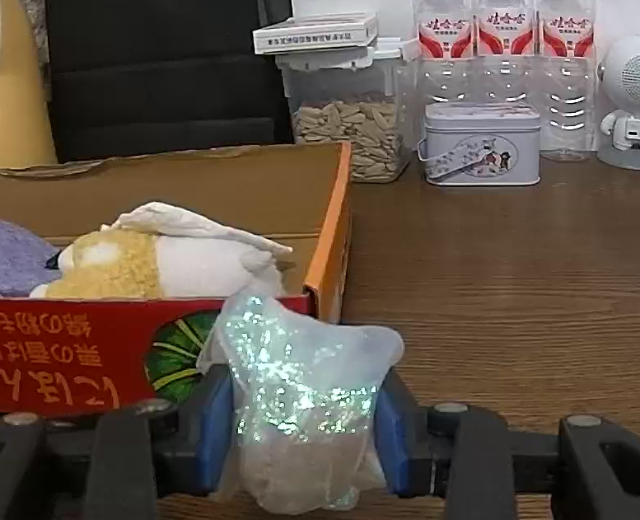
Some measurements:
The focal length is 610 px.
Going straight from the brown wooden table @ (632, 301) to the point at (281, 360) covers 27.1 centimeters.
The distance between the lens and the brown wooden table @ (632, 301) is 32.8 centimeters.
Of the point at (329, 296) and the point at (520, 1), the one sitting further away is the point at (520, 1).
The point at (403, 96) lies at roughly 54.1 centimeters from the camera.
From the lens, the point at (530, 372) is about 27.9 centimeters away.
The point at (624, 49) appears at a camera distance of 52.9 centimeters.
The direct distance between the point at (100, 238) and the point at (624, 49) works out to 51.3 centimeters.
